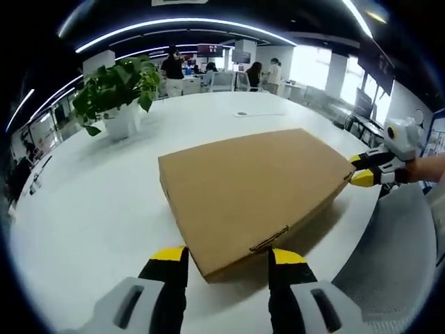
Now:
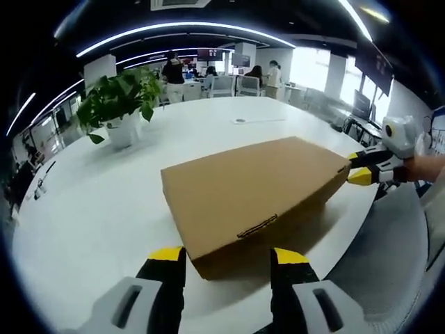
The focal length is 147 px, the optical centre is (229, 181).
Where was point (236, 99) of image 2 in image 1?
[236, 93]
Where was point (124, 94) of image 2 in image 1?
[122, 83]
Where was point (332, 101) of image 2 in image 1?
[333, 100]
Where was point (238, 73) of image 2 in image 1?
[238, 70]
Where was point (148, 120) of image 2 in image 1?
[146, 110]
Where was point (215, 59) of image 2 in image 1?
[216, 55]
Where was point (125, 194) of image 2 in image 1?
[121, 186]
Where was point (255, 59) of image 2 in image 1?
[255, 56]
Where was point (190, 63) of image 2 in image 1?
[190, 60]
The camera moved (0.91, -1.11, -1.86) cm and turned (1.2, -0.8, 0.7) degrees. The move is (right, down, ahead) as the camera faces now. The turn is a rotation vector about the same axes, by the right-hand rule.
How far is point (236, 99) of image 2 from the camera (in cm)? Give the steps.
Match in image 1: (236, 93)
Lens distortion: too large to triangulate
Depth by eye ≈ 100.2 cm
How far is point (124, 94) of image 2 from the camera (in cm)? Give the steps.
Match in image 1: (122, 83)
Lens distortion: too large to triangulate
Depth by eye ≈ 28.8 cm
